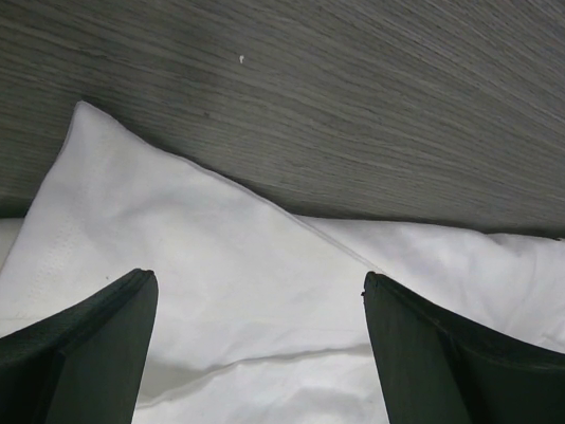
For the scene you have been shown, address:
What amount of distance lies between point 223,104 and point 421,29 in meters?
0.111

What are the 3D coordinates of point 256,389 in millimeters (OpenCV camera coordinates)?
(-19, 129, 295)

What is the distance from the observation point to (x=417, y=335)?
3.81 inches

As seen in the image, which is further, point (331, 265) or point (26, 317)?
point (331, 265)

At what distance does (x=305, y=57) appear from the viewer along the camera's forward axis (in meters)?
0.198

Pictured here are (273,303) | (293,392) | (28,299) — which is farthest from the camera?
(293,392)

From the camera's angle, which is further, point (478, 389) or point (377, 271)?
point (377, 271)

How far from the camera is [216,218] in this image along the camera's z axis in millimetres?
212

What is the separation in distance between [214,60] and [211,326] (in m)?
0.151

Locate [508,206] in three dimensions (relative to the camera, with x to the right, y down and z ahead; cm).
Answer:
(17.6, -0.4, 32.8)

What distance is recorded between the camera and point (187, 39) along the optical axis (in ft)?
0.566

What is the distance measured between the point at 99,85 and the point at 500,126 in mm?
246

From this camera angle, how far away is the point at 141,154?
7.06 inches

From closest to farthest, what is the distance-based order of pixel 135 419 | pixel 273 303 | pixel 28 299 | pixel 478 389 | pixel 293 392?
pixel 478 389
pixel 28 299
pixel 135 419
pixel 273 303
pixel 293 392

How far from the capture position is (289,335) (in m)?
0.287

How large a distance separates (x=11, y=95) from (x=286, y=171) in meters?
0.128

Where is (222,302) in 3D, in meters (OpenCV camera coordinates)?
(-0.035, 0.053, 0.241)

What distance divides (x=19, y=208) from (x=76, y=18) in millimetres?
82

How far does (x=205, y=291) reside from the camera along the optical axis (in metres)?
0.231

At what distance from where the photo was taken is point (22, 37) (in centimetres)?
14.8

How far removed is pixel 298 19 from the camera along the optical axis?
0.619 ft

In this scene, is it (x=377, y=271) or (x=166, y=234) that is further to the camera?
(x=377, y=271)

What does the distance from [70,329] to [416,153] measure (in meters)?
0.223
